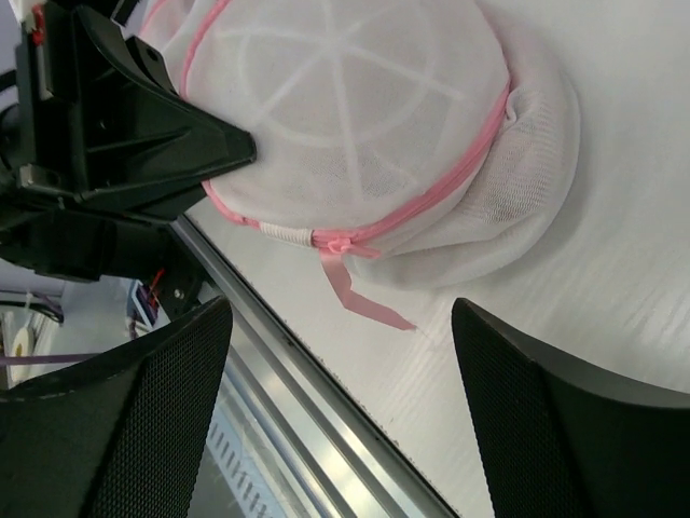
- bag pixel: <356, 119>
